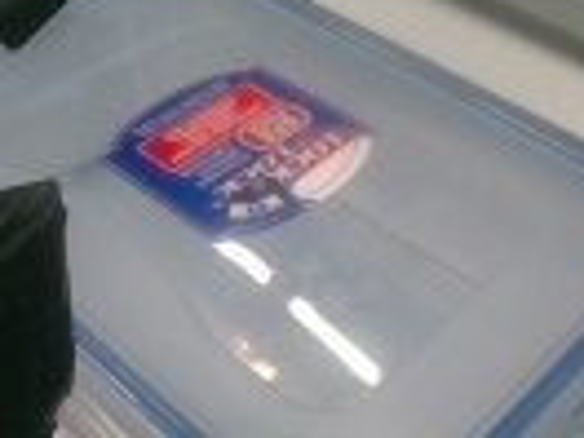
which one is more distant the surface at 378,431 or the lidded container at 320,258
lidded container at 320,258
Figure out the depth difference between the surface at 227,157 and the closer surface at 422,422
Use inches. Digits only.
2.0
How far into the scene is the surface at 409,232, counting from the camera? Use inches. Digits only.
8.1
